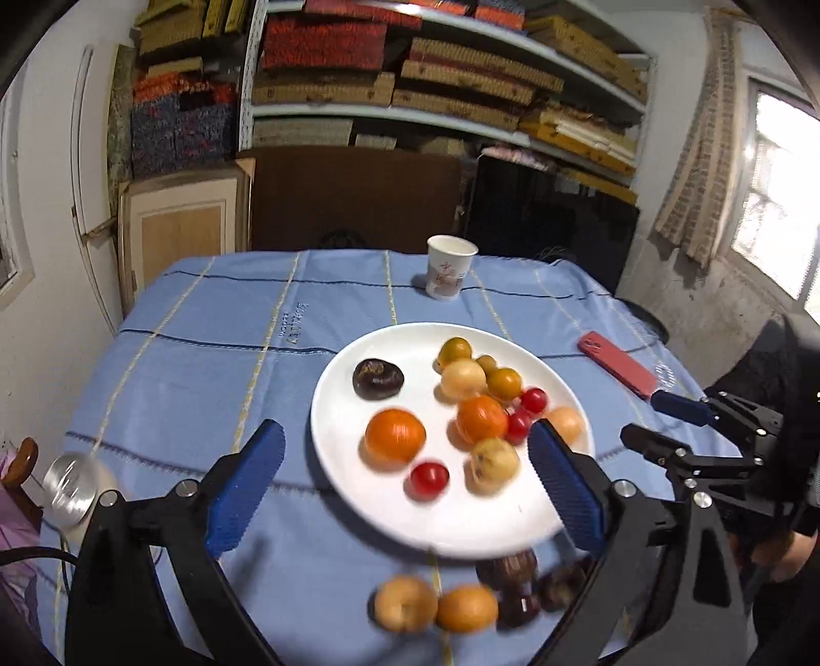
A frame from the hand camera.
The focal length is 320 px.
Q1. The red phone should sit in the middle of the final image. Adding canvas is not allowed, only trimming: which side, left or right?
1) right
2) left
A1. 2

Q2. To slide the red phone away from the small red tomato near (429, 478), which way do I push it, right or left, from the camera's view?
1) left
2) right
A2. 2

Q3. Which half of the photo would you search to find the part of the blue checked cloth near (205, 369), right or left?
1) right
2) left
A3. 2

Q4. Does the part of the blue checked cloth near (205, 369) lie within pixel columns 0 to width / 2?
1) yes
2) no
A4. 1

